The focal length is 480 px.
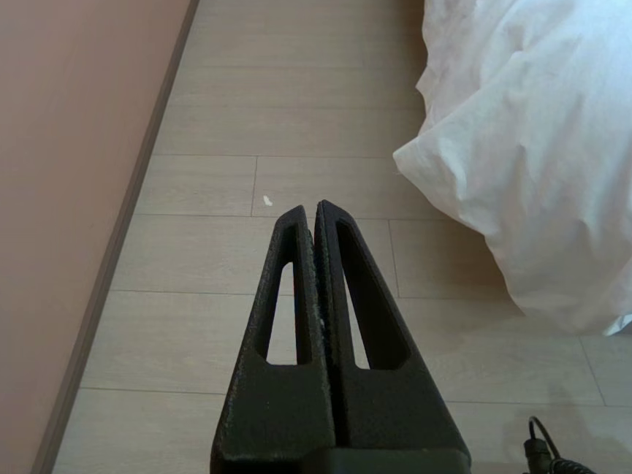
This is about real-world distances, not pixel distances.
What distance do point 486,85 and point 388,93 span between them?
0.798 metres

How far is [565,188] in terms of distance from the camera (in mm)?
511

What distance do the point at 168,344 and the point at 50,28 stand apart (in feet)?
1.756

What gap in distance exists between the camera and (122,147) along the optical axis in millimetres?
951

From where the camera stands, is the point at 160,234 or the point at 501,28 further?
the point at 160,234

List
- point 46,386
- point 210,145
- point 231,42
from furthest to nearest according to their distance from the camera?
point 231,42
point 210,145
point 46,386

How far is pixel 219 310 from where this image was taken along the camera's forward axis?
871mm

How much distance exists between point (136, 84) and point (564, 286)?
90.0 centimetres

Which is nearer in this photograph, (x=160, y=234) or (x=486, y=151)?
(x=486, y=151)

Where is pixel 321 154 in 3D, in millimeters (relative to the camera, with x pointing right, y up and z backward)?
(10, 199, -1168)

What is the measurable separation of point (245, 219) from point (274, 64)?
615mm

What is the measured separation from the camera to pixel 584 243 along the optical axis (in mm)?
520

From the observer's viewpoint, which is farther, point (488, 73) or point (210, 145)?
point (210, 145)

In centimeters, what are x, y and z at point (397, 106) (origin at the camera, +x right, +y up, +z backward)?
(21.3, 34.3, -129.2)

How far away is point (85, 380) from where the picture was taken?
2.535 feet

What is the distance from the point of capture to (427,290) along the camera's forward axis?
0.919 meters

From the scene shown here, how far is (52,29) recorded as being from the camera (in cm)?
66.9

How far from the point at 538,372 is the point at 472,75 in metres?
0.504

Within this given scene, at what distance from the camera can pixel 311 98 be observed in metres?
1.310

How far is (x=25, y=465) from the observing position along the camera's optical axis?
0.622m

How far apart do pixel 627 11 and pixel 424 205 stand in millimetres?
605

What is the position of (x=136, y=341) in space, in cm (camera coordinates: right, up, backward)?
(-31.9, -18.7, -82.2)

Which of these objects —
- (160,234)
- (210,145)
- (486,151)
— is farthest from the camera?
(210,145)
